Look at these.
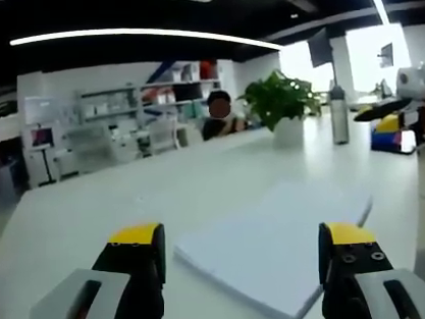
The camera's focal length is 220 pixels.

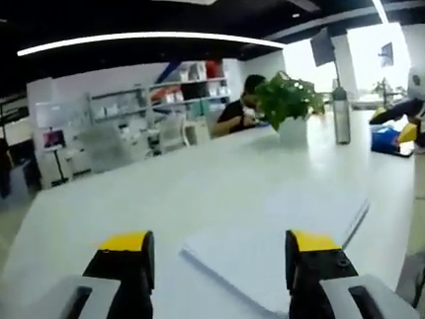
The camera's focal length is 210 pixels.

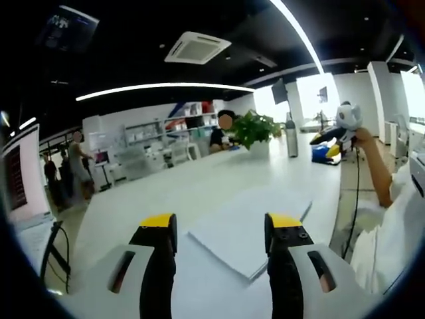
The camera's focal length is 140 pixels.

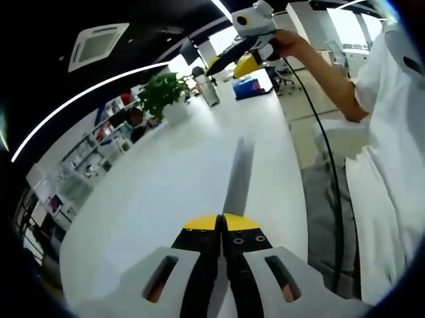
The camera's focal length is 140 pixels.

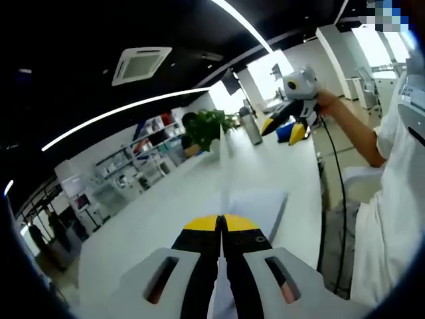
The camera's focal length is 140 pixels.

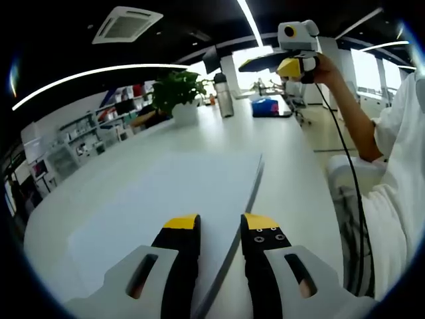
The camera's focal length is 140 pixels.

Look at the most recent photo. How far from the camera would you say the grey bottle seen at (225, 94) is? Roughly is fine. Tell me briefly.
That's 662 millimeters.

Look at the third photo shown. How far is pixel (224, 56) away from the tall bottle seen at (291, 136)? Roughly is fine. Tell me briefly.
That's roughly 3405 millimeters.

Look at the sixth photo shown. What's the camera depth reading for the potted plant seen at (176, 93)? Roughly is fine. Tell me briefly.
Maybe 645 millimeters.

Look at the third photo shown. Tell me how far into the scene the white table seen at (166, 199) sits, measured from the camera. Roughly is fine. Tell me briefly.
About 577 millimeters.

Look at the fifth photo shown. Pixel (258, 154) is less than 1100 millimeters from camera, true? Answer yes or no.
Yes.

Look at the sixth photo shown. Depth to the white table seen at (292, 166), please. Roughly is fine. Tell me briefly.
It's roughly 206 millimeters from the lens.

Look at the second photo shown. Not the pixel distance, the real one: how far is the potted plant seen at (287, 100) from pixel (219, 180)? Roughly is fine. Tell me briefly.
Somewhere around 454 millimeters.

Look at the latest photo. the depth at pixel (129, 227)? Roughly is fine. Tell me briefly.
Maybe 136 millimeters.

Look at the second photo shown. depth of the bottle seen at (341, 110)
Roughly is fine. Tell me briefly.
About 723 millimeters.

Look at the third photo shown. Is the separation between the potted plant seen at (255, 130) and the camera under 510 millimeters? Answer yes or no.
No.

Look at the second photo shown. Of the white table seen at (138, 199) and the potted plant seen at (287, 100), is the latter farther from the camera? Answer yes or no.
Yes.

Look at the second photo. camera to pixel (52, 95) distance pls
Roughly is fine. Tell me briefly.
Approximately 3620 millimeters.

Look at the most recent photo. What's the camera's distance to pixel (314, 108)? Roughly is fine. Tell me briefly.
4104 millimeters from the camera.

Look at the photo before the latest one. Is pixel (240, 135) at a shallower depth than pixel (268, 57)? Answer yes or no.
Yes.

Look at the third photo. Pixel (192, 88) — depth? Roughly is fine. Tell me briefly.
Roughly 5035 millimeters.

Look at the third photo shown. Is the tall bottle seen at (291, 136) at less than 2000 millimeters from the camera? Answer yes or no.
Yes.

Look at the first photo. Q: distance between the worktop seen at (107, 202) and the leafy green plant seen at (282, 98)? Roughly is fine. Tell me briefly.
~758 millimeters

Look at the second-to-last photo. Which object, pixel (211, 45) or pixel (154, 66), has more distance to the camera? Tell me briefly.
Pixel (211, 45).

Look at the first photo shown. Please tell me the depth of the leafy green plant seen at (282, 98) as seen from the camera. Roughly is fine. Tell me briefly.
826 millimeters or so.

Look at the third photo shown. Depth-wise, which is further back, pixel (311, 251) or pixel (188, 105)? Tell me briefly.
Pixel (188, 105) is more distant.

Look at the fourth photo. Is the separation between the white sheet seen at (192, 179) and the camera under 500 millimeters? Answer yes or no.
Yes.

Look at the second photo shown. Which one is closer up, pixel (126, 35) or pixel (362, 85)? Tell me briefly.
That's pixel (126, 35).

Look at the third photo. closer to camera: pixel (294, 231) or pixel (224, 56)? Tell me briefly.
pixel (294, 231)

